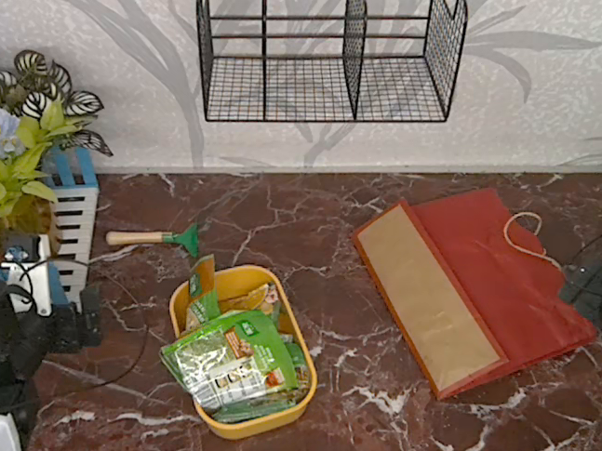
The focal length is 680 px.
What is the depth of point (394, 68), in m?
1.120
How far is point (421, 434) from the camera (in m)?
0.926
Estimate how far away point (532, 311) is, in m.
1.010
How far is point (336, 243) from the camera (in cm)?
113.6
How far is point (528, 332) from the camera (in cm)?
99.4
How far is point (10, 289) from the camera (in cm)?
78.8
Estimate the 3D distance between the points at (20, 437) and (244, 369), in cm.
33.5
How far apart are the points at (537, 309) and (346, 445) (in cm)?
35.1
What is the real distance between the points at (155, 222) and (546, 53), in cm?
69.9
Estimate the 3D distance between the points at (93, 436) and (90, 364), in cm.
11.0
